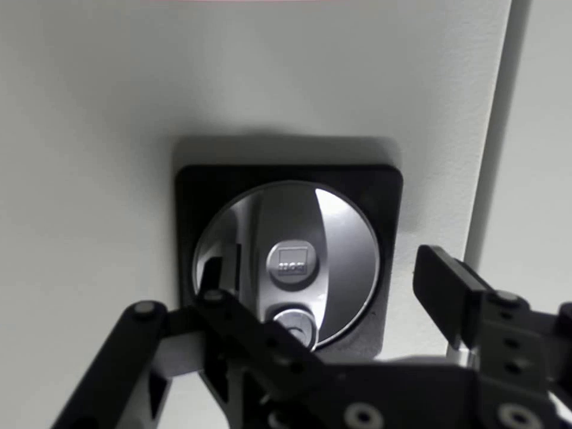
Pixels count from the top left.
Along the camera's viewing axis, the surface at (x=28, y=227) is 14 centimetres out.
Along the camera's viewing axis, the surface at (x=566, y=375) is 12 centimetres out.
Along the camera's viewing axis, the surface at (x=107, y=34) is 13 centimetres out.
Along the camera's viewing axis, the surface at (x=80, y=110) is 14 centimetres out.
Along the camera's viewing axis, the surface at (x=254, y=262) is 15 centimetres out.
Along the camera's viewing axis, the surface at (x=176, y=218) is 15 centimetres out.
